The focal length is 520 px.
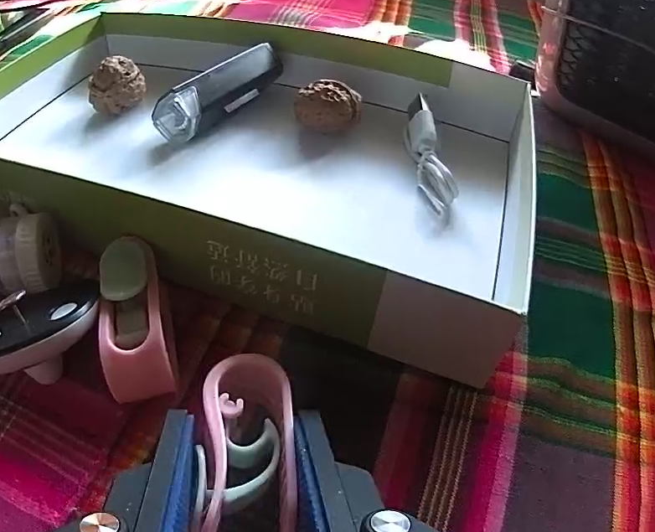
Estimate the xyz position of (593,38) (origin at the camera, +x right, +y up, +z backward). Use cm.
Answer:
(14.5, 11.9, -22.8)

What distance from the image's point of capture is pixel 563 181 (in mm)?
230

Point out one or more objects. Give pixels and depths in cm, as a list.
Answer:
- pink holder [136,321]: 13.1 cm
- small heater [647,49]: 21.3 cm

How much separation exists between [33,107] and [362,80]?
0.173m

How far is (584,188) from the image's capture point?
22.9 centimetres

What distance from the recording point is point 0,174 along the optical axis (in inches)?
6.10

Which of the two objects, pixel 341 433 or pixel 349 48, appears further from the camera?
pixel 349 48

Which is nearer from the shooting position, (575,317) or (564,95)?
(575,317)

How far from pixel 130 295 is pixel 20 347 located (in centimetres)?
3.4

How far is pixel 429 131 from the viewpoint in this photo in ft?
0.702

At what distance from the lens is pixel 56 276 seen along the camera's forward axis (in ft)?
0.518

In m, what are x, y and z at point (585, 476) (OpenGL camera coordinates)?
(0.080, -0.060, -0.131)

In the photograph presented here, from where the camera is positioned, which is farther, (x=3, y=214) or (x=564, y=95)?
(x=564, y=95)

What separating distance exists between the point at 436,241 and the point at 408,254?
0.55 inches

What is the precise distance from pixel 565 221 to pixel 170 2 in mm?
340

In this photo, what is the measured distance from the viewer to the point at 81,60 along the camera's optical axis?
0.257m

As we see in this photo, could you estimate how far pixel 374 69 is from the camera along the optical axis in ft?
0.787

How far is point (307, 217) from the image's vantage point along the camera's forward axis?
19.3 centimetres
